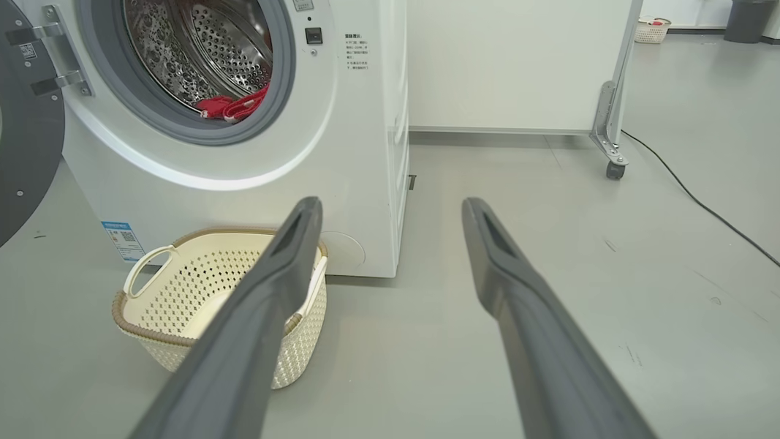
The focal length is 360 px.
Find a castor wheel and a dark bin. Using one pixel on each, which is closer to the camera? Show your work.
Castor wheel: at (615, 169), depth ≈ 94.7 cm
Dark bin: at (749, 18), depth ≈ 213.6 cm
Depths: 94.7 < 213.6
Answer: castor wheel
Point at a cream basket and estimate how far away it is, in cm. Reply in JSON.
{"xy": [202, 297], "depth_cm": 63.7}
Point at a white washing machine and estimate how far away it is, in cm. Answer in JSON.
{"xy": [349, 154], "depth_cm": 52.7}
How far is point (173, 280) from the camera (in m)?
0.58
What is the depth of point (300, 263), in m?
0.08
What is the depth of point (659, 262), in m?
0.70
